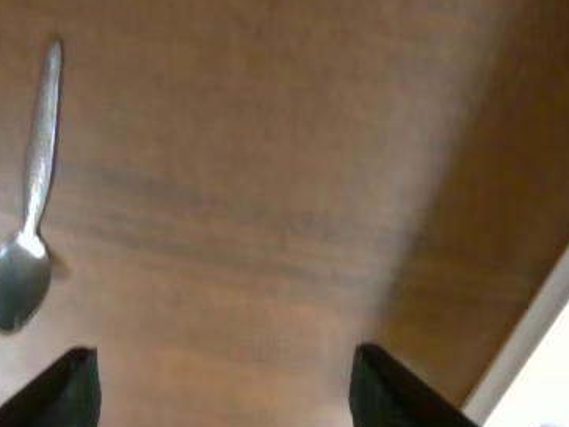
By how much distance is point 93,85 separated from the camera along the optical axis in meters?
0.186

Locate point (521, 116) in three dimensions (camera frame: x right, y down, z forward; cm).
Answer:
(8.6, -3.6, 19.5)

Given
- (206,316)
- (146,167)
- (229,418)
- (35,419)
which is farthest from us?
(229,418)

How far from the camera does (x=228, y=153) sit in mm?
200

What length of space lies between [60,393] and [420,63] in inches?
6.30

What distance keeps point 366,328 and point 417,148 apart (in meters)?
0.091

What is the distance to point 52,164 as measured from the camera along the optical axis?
20.0 cm

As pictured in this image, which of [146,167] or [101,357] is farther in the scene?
[101,357]

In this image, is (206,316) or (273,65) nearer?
(273,65)

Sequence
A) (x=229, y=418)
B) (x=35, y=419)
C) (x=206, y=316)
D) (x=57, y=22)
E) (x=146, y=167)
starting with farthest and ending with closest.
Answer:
1. (x=229, y=418)
2. (x=206, y=316)
3. (x=146, y=167)
4. (x=57, y=22)
5. (x=35, y=419)

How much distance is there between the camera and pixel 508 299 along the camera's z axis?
0.237m

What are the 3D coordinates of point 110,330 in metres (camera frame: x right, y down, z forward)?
(-0.086, 0.057, 0.245)

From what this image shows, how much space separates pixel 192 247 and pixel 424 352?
0.398 feet

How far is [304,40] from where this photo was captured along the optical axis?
0.180 metres

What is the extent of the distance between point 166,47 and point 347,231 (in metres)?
0.104

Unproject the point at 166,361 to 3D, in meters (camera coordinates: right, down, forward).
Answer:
(-0.060, 0.075, 0.255)

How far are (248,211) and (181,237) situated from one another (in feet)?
0.107

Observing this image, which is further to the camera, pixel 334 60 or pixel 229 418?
pixel 229 418

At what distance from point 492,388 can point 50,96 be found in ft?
0.689

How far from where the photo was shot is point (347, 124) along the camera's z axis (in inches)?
7.70

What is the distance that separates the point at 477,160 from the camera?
0.669 feet

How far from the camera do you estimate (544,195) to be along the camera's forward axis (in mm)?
212

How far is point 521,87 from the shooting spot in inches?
7.48
